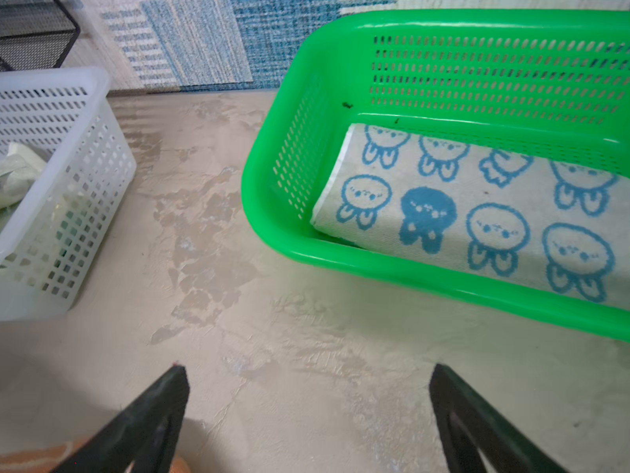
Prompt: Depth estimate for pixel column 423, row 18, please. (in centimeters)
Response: It's 26.1 centimeters away.

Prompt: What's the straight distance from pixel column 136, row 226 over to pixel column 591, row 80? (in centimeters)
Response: approx 49.4 centimeters

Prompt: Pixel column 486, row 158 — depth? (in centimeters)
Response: That's 26.6 centimeters.

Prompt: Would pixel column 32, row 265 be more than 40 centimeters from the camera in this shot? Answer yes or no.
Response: no

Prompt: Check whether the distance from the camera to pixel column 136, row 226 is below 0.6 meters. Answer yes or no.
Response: yes

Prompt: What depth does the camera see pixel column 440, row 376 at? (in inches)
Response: The camera is 3.6 inches from pixel column 440, row 376.

